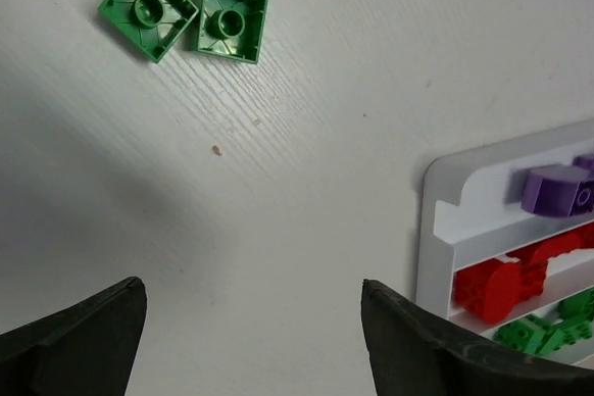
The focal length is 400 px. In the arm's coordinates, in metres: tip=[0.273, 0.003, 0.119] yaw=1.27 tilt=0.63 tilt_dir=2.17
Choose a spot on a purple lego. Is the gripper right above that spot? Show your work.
Purple lego: at (560, 192)
Where the gripper would land: (182, 205)
Error right in the picture: about 0.283 m
Error up in the picture: about -0.011 m, after correcting for the viewing angle (in raw pixels, the point is above the landing spot)
Picture right, in the arm's axes = (cos(yaw), sin(yaw)) = (cos(1.27), sin(1.27)) = (0.296, 0.955)
Picture up, in the arm's axes = (-sin(yaw), cos(yaw)) = (-0.955, 0.296)
Move = error right * picture right + error up * picture up = 0.283 * (0.296, 0.955) + (-0.011) * (-0.955, 0.296) = (0.094, 0.267) m
Target = tip + move = (0.273, 0.003) + (0.094, 0.267) = (0.367, 0.270) m
Length of the move = sqrt(0.094^2 + 0.267^2) = 0.283 m
Lined up (within 0.02 m)? 0.283 >= 0.02, so no
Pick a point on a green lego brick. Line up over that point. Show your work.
Green lego brick: at (231, 29)
Where the gripper would land: (182, 205)
Error right in the picture: about 0.026 m
Error up in the picture: about 0.094 m
Picture right, in the arm's axes = (cos(yaw), sin(yaw)) = (cos(1.27), sin(1.27)) = (0.296, 0.955)
Picture up, in the arm's axes = (-sin(yaw), cos(yaw)) = (-0.955, 0.296)
Move = error right * picture right + error up * picture up = 0.026 * (0.296, 0.955) + 0.094 * (-0.955, 0.296) = (-0.082, 0.053) m
Target = tip + move = (0.273, 0.003) + (-0.082, 0.053) = (0.191, 0.056) m
Length of the move = sqrt((-0.082)^2 + 0.053^2) = 0.098 m
Lined up already (within 0.02 m)? 0.098 >= 0.02, so no
